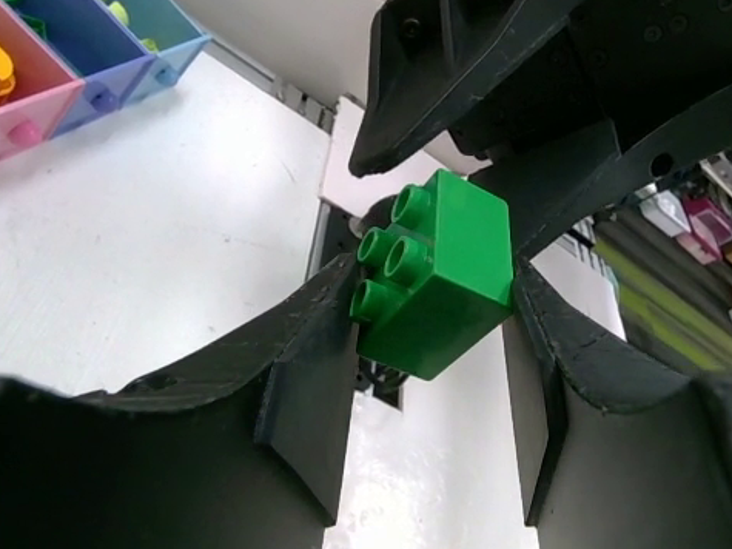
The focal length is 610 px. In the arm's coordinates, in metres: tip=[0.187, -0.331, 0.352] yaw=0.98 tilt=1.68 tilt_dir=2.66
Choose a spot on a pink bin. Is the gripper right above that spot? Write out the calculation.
Pink bin: at (8, 130)
Spot straight below the gripper: (429, 267)
Error right in the picture ≈ -0.132 m
Error up in the picture ≈ 0.231 m
Picture right, in the arm's axes = (cos(yaw), sin(yaw)) = (cos(0.98), sin(0.98)) = (0.557, 0.830)
Picture up, in the arm's axes = (-sin(yaw), cos(yaw)) = (-0.830, 0.557)
Move = error right × picture right + error up × picture up = -0.132 × (0.557, 0.830) + 0.231 × (-0.830, 0.557) = (-0.265, 0.019) m
New position = tip + move = (0.187, -0.331) + (-0.265, 0.019) = (-0.078, -0.312) m
Distance to move = √((-0.265)² + 0.019²) = 0.266 m
Lined up (within 0.02 m)? 0.266 ≥ 0.02, so no
